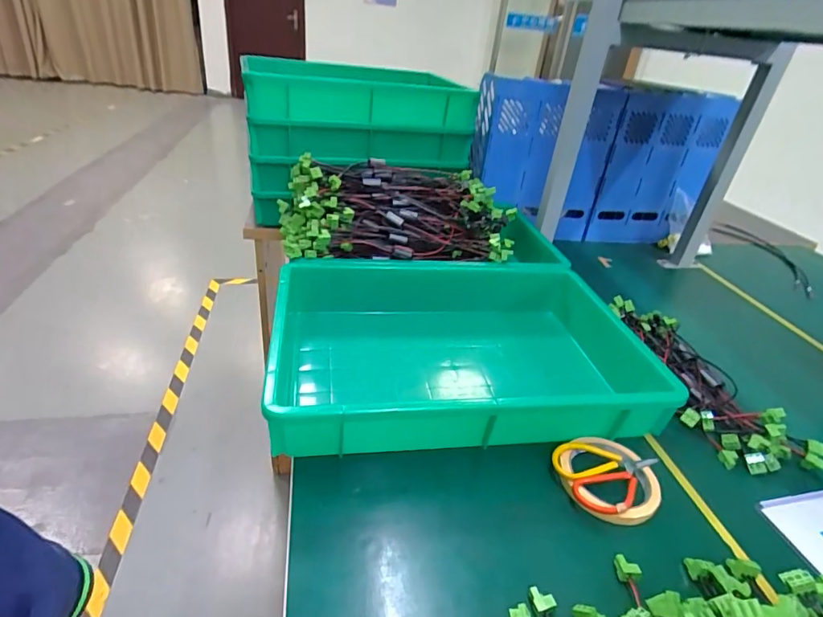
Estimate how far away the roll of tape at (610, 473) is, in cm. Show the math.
Edges: (554, 449), (657, 510)
Physical span ≈ 12.0 cm
Apparent span = √((657 - 554)² + (510 - 449)²) = 120 px
Focal length ≈ 460 px
Distance from the camera = focal length · physical span / apparent span = 460 · 12.0 / 120 = 46.0 cm
